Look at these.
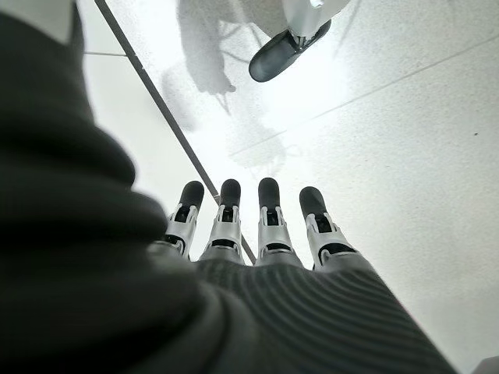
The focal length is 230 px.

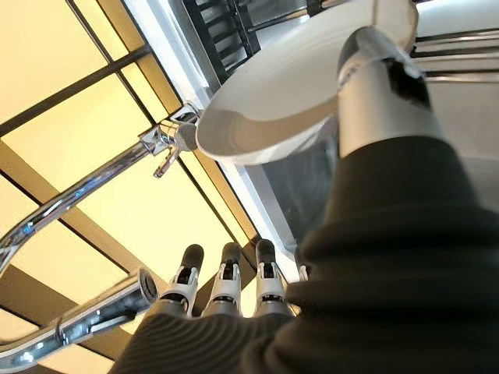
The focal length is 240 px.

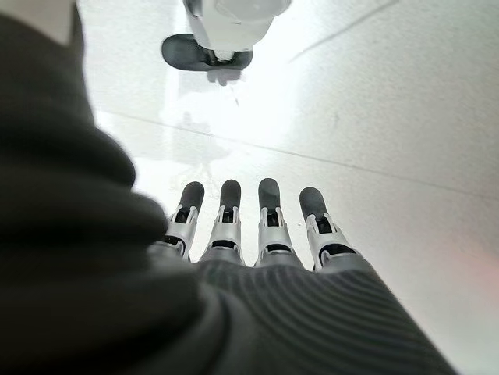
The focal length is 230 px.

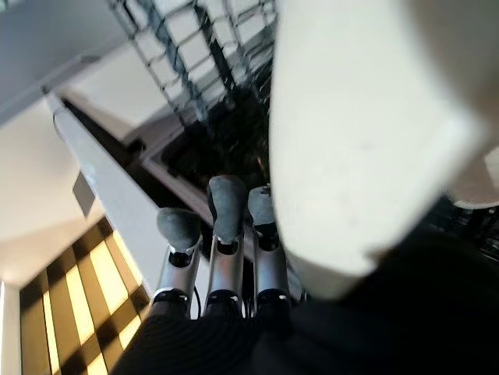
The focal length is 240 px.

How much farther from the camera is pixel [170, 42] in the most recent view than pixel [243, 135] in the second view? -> 8 cm.
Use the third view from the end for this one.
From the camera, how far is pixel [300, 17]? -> 29 cm.
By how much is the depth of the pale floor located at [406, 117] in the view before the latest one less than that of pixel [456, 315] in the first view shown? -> 25 cm.
